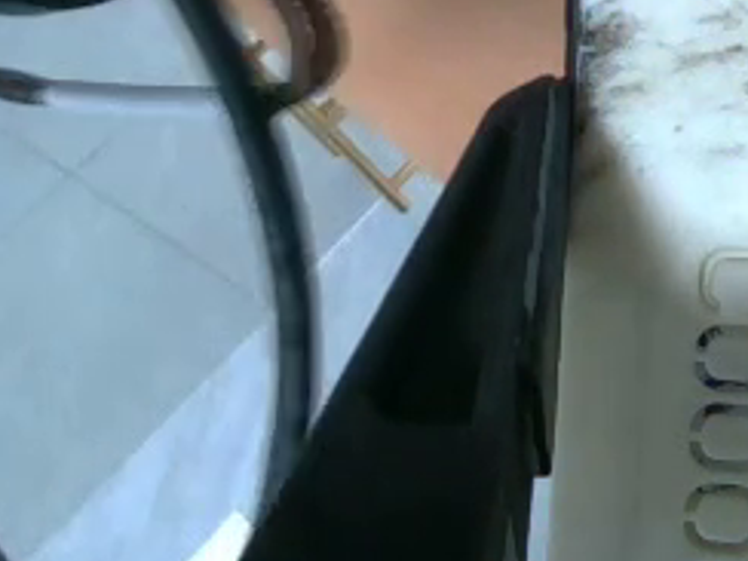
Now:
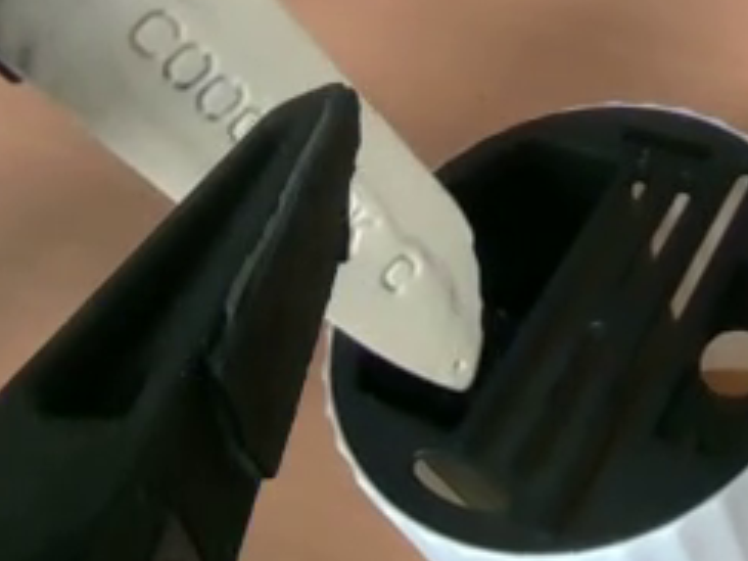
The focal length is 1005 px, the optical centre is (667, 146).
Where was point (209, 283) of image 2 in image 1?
on the gripper
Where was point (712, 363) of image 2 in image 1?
out of view
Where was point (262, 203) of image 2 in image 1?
on the gripper
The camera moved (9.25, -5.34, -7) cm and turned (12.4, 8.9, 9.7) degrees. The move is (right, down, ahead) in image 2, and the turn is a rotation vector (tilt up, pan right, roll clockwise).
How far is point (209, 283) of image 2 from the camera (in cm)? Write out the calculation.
In image 1: it moves with the camera, so can't triangulate
Depth ≈ 8.8 cm
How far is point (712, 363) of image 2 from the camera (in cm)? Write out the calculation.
In image 1: out of view, so can't triangulate
Depth ≈ 27.2 cm
